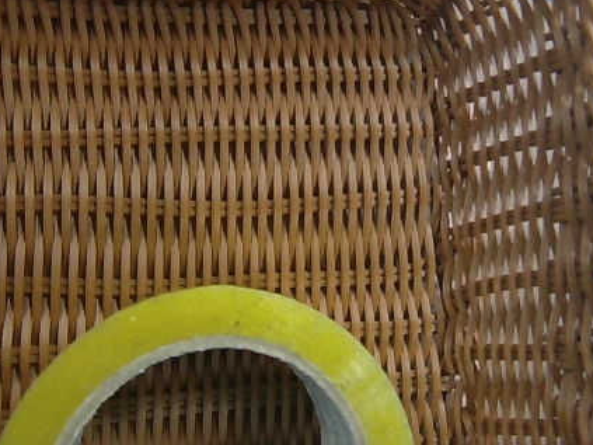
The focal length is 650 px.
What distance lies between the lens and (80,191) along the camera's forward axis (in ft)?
0.684

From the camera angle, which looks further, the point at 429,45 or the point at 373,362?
the point at 429,45

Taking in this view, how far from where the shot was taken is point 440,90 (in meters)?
0.235

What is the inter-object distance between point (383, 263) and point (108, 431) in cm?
10.5

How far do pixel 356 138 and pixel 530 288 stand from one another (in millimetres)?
77

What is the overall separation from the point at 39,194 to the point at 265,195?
0.071 meters

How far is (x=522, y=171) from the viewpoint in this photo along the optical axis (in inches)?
8.14

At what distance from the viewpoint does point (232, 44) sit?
22.3cm

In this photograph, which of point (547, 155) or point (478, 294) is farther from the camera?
point (478, 294)

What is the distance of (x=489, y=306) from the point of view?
21.7 cm

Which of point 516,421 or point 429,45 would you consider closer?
point 516,421

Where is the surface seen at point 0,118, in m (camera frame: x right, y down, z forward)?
(-0.092, -0.032, 0.206)

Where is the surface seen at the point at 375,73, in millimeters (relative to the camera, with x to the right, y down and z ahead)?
(28, -54, 232)

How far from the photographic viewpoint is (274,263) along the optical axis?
221 millimetres

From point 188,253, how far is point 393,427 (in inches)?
3.34

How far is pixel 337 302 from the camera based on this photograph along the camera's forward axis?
0.740 ft

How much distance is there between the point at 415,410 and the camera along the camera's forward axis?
226 mm

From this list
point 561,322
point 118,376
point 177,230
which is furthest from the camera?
point 177,230

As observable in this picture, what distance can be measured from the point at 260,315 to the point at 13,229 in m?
0.086

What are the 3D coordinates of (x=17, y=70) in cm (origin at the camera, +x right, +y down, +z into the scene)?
(-8.9, -4.8, 21.0)

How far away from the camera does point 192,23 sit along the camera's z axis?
22.2 centimetres

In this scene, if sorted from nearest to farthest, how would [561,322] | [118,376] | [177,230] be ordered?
[118,376] < [561,322] < [177,230]

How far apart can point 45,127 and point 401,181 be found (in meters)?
0.122
